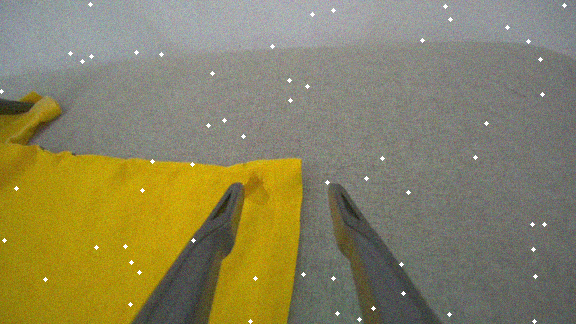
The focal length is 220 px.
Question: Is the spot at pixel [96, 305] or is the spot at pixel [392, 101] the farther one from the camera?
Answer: The spot at pixel [392, 101] lies farther out.

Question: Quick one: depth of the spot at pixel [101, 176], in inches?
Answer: I'd estimate 7.1 inches.

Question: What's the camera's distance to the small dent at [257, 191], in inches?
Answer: The small dent at [257, 191] sits about 6.2 inches away.

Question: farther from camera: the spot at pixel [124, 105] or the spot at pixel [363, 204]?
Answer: I think the spot at pixel [124, 105].

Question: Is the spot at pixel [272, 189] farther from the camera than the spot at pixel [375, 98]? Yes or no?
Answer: No.

